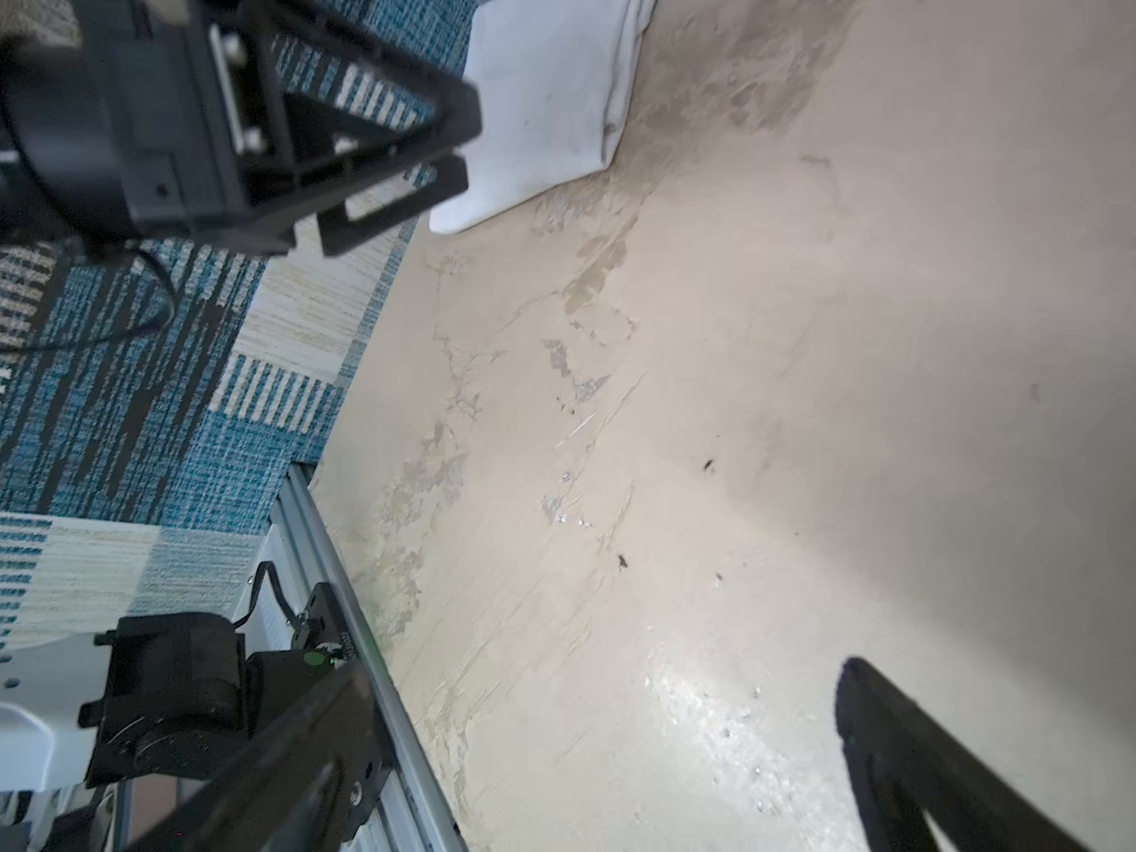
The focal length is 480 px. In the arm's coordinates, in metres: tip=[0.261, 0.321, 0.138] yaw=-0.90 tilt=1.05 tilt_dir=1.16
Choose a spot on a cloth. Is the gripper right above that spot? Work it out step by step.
Cloth: at (554, 51)
Where the gripper would land: (799, 668)
Gap right in the image ≈ -0.112 m
Gap up in the image ≈ 0.426 m
Image right, in the arm's axes = (cos(yaw), sin(yaw)) = (cos(-0.90), sin(-0.90)) = (0.622, -0.783)
Image up, in the arm's axes = (-sin(yaw), cos(yaw)) = (0.783, 0.622)
Move = gap right × image right + gap up × image up = -0.112 × (0.622, -0.783) + 0.426 × (0.783, 0.622) = (0.264, 0.353) m
Goal = tip + move = (0.261, 0.321) + (0.264, 0.353) = (0.525, 0.674) m
Distance to move = √(0.264² + 0.353²) = 0.441 m
Lined up (within 0.02 m)? 0.441 ≥ 0.02, so no
